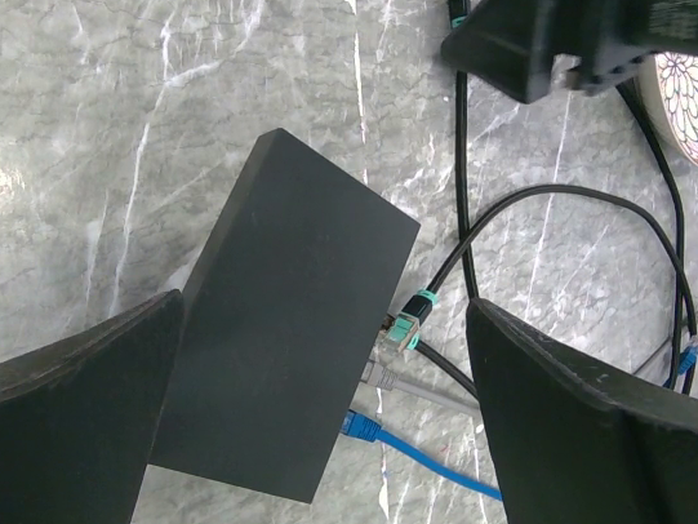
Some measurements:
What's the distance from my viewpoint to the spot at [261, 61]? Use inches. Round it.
approx. 10 inches
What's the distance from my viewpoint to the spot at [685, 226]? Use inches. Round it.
approx. 21 inches
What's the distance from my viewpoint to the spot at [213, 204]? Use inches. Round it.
approx. 10 inches
